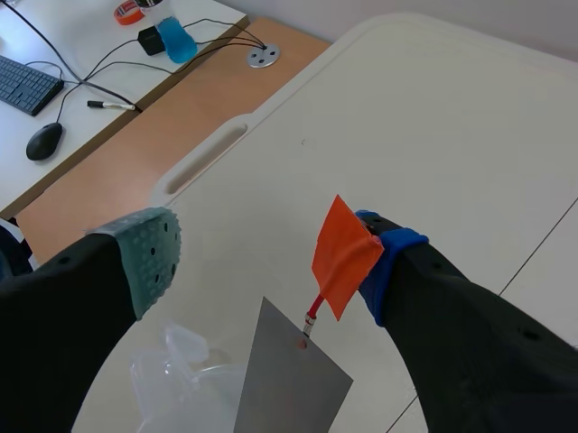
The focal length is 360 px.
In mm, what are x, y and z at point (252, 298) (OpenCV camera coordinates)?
(-32, 65, 273)

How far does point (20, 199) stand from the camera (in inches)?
28.26

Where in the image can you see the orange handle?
(340, 256)

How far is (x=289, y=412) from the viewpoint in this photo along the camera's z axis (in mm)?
136

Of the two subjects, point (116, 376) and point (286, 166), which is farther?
point (286, 166)

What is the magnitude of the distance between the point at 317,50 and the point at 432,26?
401 millimetres

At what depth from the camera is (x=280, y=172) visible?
12.71 inches

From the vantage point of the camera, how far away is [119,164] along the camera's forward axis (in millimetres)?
705

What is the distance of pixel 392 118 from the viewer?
32.4cm

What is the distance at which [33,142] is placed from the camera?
751 millimetres

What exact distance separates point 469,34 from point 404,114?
0.393 feet

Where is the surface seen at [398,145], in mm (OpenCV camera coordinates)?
(91, -60, 308)

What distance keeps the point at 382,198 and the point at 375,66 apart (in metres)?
0.157

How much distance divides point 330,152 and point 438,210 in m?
0.107

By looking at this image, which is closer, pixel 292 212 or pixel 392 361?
pixel 392 361

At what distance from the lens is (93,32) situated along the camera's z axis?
0.972 meters

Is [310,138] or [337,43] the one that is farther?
[337,43]

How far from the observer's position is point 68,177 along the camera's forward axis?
0.723 metres
